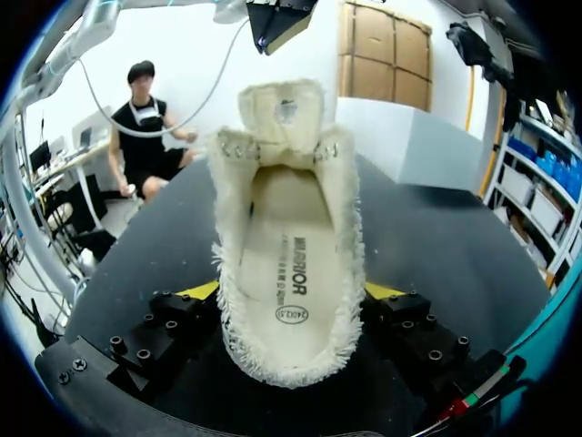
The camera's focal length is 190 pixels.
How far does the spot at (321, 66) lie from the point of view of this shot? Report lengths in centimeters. 112.3 cm
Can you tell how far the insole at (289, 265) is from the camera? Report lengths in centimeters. 12.2 cm
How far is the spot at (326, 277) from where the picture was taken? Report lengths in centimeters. 11.5 cm
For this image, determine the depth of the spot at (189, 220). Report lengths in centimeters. 19.2 cm
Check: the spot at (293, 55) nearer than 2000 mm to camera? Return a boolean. true
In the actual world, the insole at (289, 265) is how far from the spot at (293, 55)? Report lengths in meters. 1.551 m
